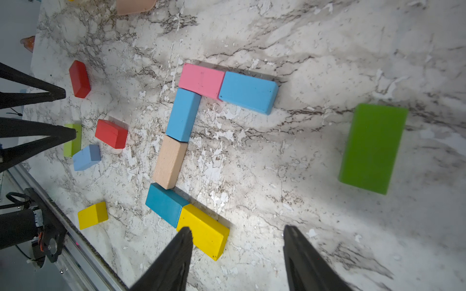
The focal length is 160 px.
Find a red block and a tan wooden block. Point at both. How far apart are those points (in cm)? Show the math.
Red block: pixel (78, 73), depth ~ 30.4 cm
Tan wooden block: pixel (173, 148), depth ~ 20.3 cm
Gap in the image plane ~ 25.1 cm
Depth gap = 30.4 - 20.3 = 10.1 cm
Straight-line distance = sqrt(gap in the image plane**2 + depth gap**2) = sqrt(25.1**2 + 10.1**2) = 27.1 cm
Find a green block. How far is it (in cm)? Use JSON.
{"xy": [377, 125], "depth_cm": 12.2}
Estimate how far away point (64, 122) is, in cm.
35.3
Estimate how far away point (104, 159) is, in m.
0.289
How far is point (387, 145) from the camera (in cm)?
11.9
